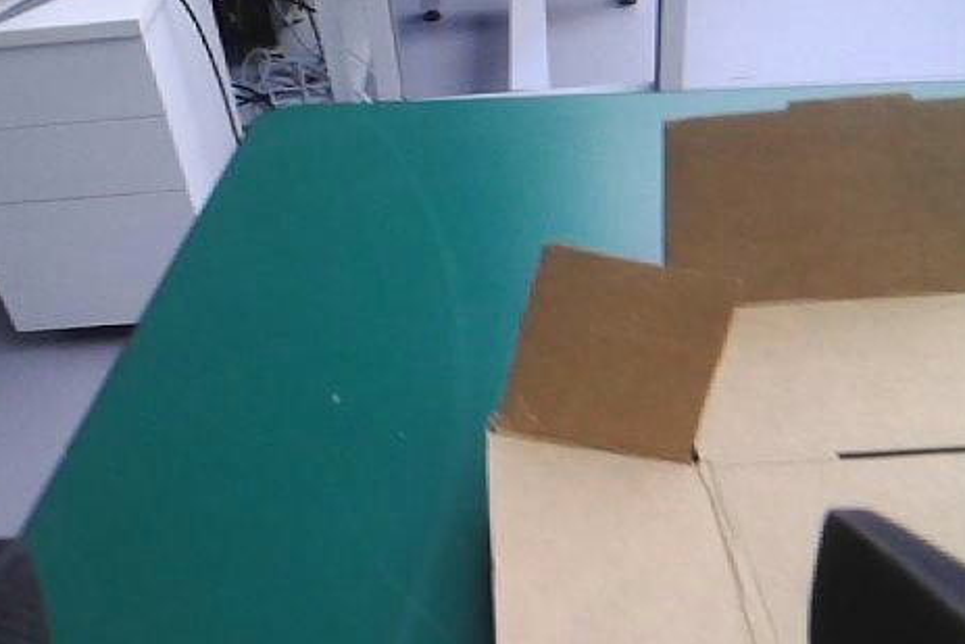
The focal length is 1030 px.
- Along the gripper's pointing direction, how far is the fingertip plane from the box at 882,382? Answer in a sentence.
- Along where the gripper points, the separation between its tips and the box at 882,382 is 34.2 cm.
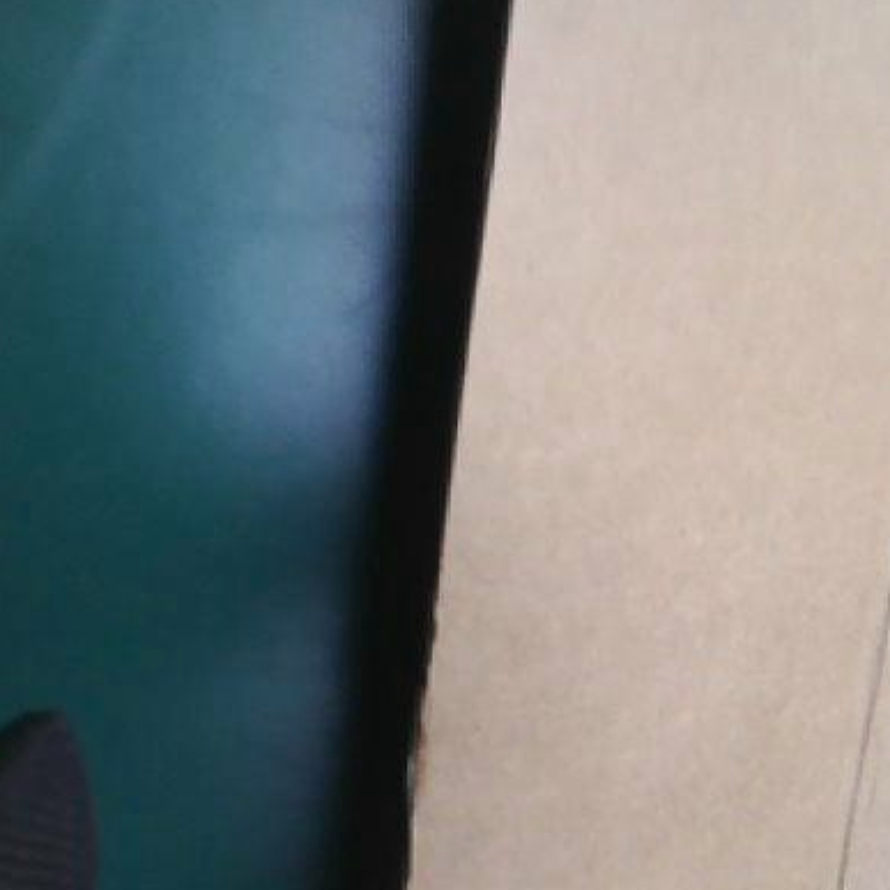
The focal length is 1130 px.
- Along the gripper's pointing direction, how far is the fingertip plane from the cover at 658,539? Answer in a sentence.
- Along where the gripper points, the separation between its tips and the cover at 658,539 is 9.0 cm.
